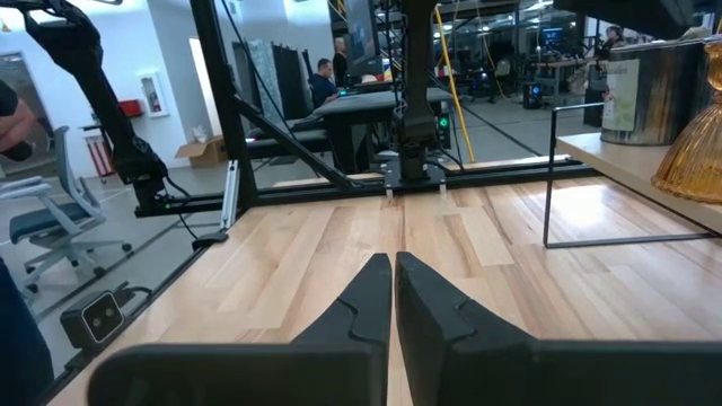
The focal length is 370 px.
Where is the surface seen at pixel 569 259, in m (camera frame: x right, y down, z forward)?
(0.259, 0.067, 0.446)

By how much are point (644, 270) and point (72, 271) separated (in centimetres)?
323.8

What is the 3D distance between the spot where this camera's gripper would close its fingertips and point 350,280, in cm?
37.0

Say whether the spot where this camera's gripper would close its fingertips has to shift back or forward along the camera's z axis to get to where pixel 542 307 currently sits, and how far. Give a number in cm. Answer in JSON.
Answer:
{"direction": "forward", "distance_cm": 26.2}

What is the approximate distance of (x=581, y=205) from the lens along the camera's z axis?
590mm

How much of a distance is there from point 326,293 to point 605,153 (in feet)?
1.09

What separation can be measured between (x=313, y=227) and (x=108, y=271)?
8.167 feet

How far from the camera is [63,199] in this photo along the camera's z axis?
2205mm

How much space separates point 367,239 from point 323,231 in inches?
3.60

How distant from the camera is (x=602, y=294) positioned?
378 mm

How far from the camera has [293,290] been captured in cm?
46.5

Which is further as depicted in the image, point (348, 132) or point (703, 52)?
point (348, 132)

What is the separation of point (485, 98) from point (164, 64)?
4346 millimetres

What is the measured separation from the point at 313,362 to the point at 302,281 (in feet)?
1.51

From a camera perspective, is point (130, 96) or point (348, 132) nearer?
point (348, 132)

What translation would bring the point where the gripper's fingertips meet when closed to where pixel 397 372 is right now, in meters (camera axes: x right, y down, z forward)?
(0.024, 0.127, 0.208)

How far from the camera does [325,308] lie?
419mm

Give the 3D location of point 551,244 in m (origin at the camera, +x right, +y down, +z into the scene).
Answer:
(0.258, 0.052, 0.486)

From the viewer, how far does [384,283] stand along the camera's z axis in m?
0.08

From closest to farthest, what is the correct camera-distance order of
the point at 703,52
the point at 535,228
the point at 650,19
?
the point at 650,19
the point at 703,52
the point at 535,228

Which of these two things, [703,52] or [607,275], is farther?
[607,275]

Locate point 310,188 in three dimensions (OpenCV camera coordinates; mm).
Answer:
(-107, -37, 824)

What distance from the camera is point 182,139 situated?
5136 millimetres

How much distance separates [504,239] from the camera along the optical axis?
1.697 feet

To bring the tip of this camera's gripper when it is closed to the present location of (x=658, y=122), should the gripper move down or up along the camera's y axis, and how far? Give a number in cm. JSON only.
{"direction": "up", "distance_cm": 9.6}

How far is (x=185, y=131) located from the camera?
16.962ft

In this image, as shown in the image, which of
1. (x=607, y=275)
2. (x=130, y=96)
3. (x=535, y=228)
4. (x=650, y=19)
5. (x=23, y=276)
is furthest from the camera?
(x=130, y=96)
